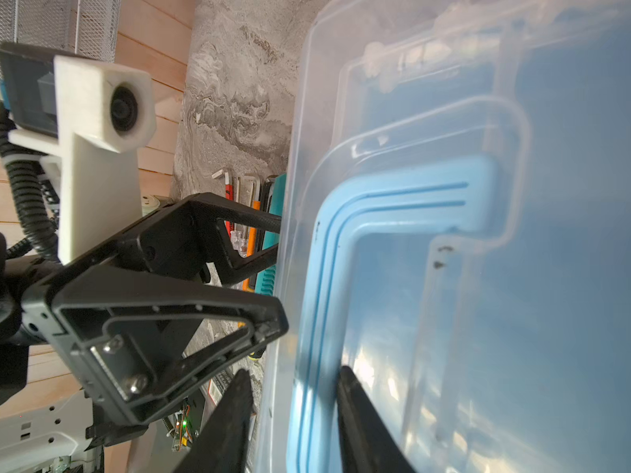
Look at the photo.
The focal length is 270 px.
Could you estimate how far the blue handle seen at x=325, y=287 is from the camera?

10.3 cm

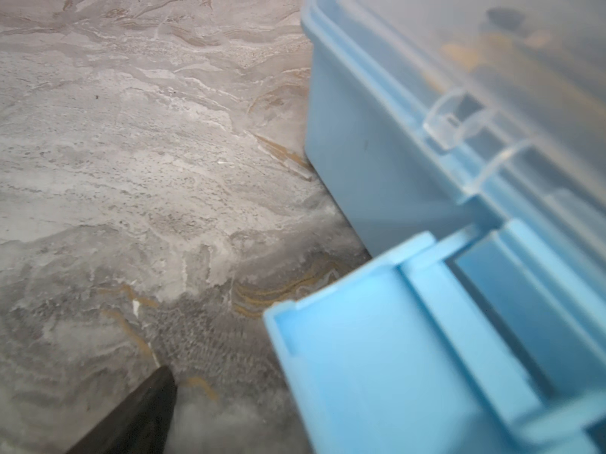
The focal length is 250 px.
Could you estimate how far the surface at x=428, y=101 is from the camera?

7.6 cm

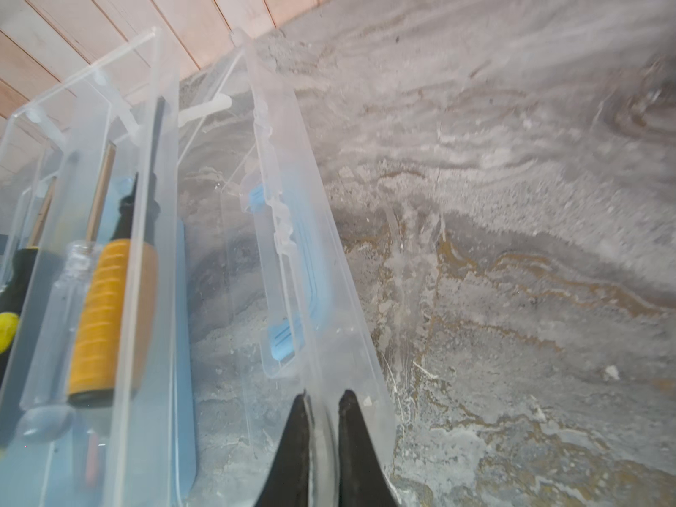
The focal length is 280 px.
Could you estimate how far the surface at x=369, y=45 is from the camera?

32.5 cm

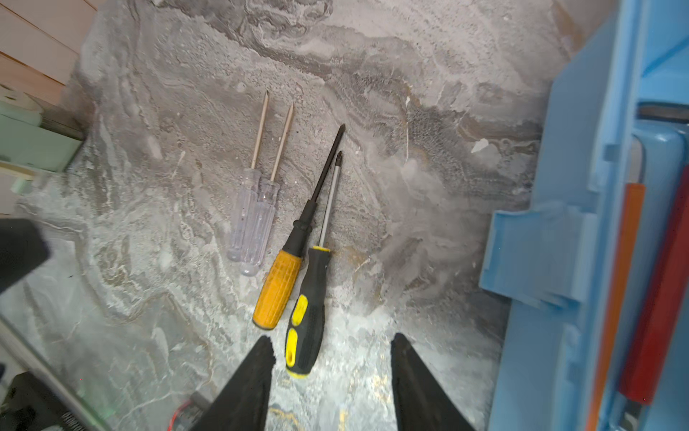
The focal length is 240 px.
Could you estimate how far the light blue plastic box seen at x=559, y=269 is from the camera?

9.8 cm

